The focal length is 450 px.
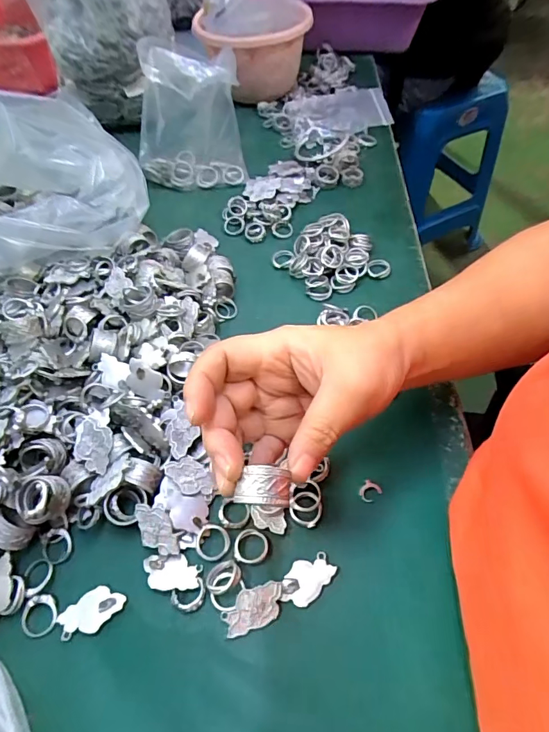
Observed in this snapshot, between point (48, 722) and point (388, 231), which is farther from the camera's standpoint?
point (388, 231)

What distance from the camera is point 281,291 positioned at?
42.9cm

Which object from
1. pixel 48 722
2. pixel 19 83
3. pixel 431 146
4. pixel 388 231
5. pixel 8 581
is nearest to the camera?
pixel 48 722

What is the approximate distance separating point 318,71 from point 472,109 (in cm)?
55.0

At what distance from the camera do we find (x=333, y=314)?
387mm

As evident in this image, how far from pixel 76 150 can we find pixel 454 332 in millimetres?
387

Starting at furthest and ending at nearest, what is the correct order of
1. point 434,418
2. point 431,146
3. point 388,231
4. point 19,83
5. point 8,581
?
1. point 431,146
2. point 19,83
3. point 388,231
4. point 434,418
5. point 8,581

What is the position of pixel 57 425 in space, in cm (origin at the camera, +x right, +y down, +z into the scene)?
(-15.1, 4.1, 31.6)

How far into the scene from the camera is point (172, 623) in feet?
0.891

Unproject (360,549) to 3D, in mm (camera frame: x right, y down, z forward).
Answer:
(56, 119, 294)

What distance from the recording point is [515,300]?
0.952ft

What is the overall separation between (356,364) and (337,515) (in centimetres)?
12.3

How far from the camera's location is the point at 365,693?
25.0 centimetres

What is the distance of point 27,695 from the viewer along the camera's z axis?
0.837ft

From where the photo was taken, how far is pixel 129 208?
0.428 meters

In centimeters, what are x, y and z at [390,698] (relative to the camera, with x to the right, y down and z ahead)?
(6.4, 18.3, 24.8)

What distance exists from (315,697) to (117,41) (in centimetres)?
63.0

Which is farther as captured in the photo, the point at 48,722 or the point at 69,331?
the point at 69,331

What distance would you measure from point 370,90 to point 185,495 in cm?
54.4

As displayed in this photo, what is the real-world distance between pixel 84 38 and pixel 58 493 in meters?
0.487

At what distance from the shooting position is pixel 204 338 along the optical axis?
376 millimetres

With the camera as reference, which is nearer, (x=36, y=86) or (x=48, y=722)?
(x=48, y=722)

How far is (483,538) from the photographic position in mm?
229
